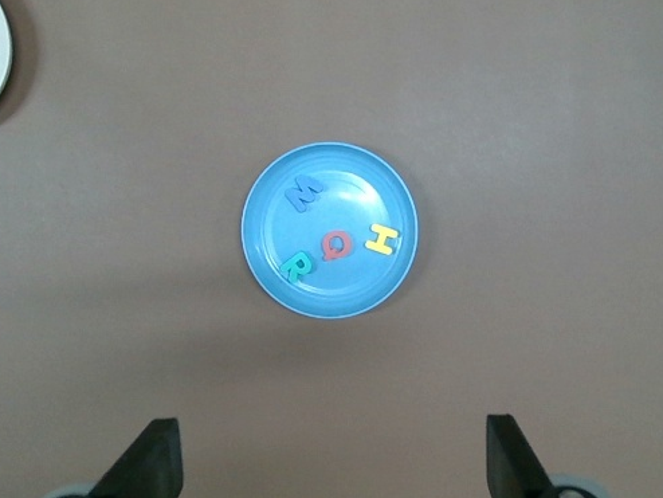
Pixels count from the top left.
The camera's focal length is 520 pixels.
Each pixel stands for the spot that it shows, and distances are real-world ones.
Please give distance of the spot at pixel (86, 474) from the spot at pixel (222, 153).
0.431 m.
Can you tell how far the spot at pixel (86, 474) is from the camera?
0.669 m.
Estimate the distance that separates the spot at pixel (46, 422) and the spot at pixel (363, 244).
0.448 m.
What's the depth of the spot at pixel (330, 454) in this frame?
0.634 m.
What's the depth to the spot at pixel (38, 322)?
0.653 m.
